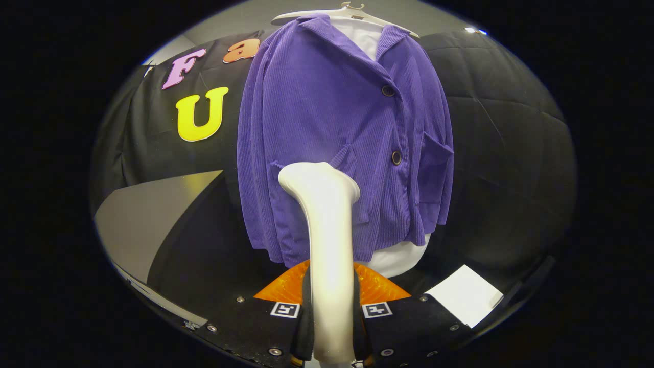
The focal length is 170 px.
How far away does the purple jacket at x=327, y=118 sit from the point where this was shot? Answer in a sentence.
Along the camera's viewing axis, the purple jacket at x=327, y=118 is 8.6 inches out.

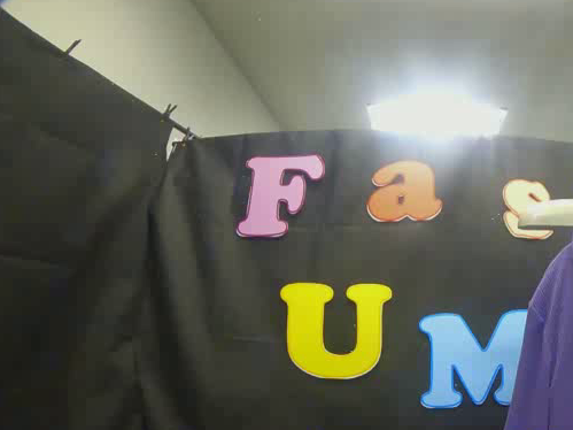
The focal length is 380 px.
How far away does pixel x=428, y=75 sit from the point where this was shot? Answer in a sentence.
Along the camera's viewing axis, pixel x=428, y=75 is 97.9 inches out.

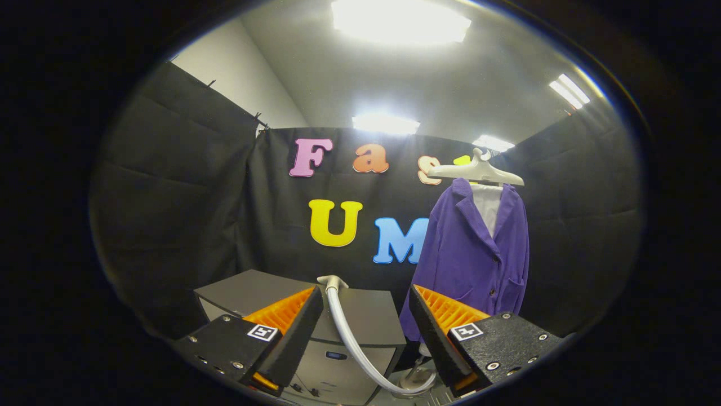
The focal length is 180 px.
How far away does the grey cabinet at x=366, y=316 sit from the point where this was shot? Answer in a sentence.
Along the camera's viewing axis, the grey cabinet at x=366, y=316 is 14.7 inches out.

